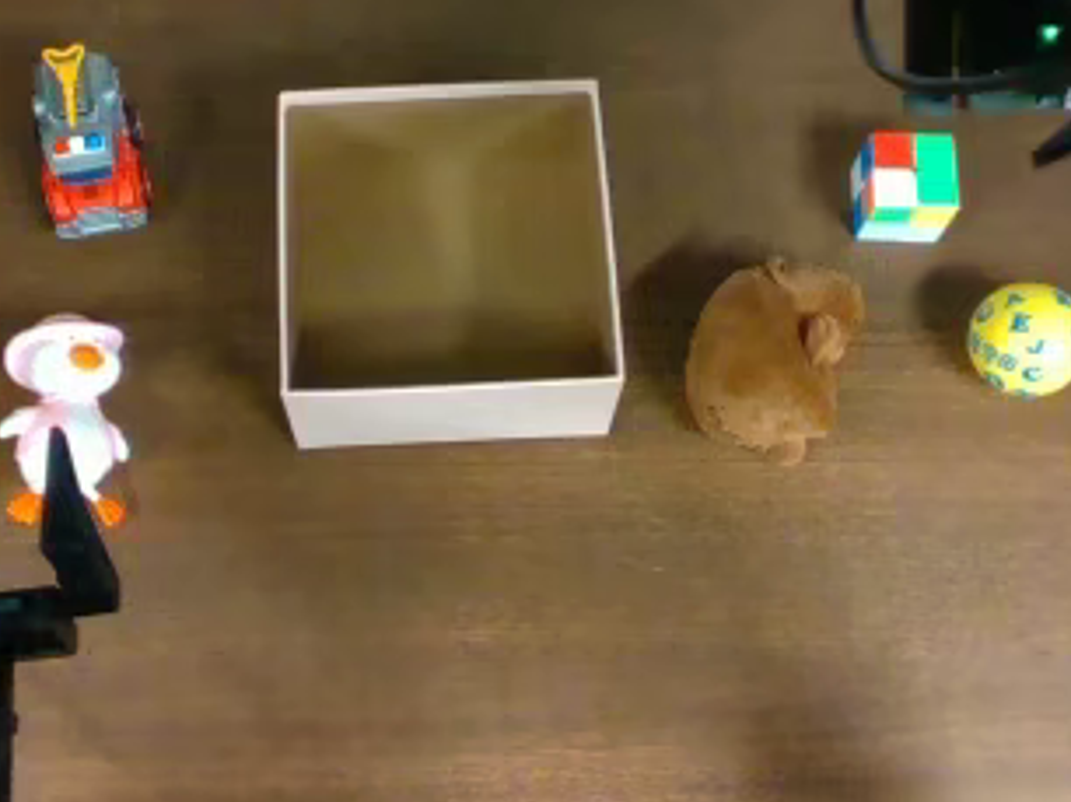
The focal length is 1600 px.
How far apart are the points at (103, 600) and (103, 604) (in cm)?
0.5
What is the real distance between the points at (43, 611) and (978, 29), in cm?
48.6
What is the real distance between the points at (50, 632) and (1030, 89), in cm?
50.2
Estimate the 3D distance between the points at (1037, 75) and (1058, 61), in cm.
3.3
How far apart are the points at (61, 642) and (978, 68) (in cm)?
49.0
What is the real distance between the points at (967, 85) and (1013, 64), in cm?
2.1
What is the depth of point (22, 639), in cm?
72.1
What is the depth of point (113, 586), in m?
0.748
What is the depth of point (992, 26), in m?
0.713
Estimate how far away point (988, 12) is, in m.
0.713
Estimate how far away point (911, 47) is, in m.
0.734
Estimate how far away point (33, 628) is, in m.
0.710
